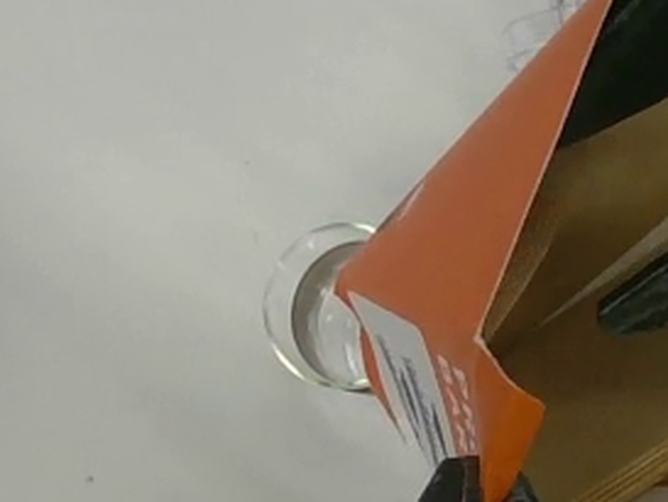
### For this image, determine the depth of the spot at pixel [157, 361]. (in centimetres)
59.4 cm

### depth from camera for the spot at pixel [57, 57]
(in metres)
0.664 m

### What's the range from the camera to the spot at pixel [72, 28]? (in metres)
0.665 m

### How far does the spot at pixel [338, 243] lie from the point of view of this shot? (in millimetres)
445 mm

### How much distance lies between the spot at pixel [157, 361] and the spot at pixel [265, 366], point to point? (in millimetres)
70 mm

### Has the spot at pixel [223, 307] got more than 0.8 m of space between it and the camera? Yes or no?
No

